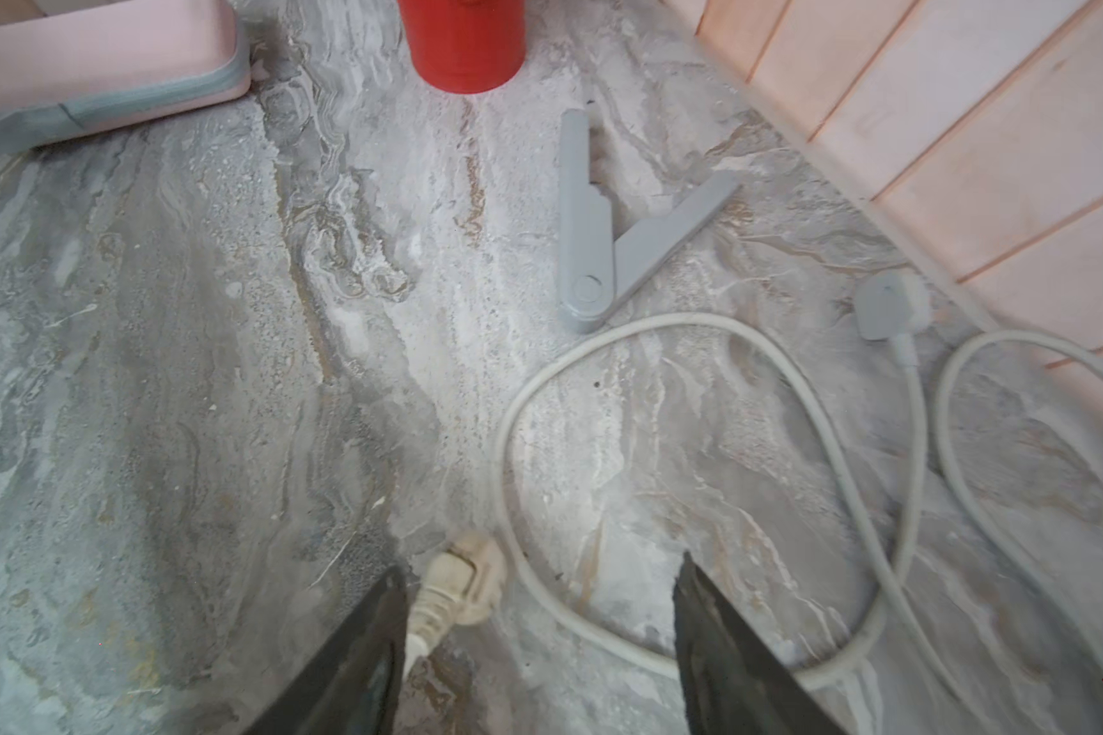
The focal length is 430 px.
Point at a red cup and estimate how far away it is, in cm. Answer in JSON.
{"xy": [461, 7], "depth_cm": 27.5}
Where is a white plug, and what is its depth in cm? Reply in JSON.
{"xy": [891, 297], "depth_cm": 24.3}
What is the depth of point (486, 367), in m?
0.254
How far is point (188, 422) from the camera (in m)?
0.243
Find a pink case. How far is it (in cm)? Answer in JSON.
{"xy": [154, 57], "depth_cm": 28.8}
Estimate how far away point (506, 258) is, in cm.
27.8
